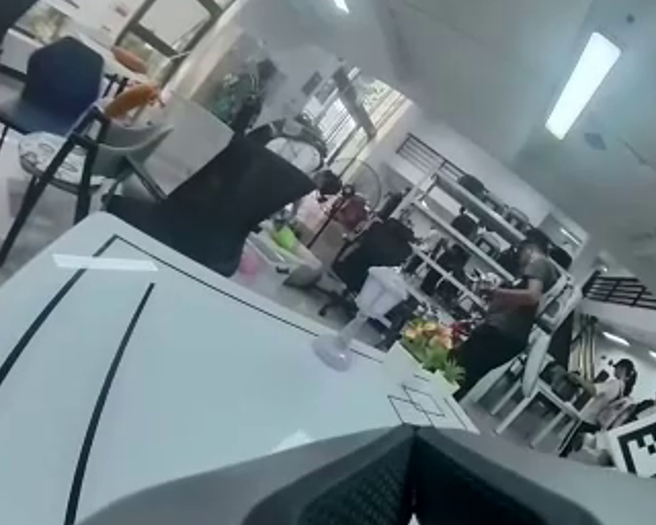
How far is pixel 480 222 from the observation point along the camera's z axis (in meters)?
3.23

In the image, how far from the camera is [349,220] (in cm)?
381.8

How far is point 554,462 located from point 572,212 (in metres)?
4.16

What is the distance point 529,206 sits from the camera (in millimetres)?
3656

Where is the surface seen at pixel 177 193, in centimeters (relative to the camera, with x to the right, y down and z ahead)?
(-49.5, -22.2, 100.6)

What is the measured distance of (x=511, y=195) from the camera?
3794 mm

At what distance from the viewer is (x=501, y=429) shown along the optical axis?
9.039 feet

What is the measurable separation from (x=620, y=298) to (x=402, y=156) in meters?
4.00

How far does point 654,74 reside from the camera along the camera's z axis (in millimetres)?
1068

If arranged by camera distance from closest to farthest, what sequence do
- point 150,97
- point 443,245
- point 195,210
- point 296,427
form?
point 296,427
point 195,210
point 150,97
point 443,245

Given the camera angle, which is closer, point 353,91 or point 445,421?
point 445,421

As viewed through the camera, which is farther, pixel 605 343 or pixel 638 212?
pixel 605 343

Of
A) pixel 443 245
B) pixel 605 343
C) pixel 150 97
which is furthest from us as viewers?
pixel 605 343

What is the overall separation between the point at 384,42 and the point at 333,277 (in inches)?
110.92

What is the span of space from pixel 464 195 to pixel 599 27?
2.26 meters

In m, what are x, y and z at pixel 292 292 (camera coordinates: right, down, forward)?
(-0.313, 0.254, 2.717)

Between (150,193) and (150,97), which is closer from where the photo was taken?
(150,193)

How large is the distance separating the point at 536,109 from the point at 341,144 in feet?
9.70

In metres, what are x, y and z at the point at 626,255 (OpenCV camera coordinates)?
(3.436, -0.134, 2.577)

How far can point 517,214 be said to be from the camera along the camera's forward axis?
3.06 meters

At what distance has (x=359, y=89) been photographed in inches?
183.31

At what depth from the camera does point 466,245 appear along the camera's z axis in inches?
122.72

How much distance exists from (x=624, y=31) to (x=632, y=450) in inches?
90.21
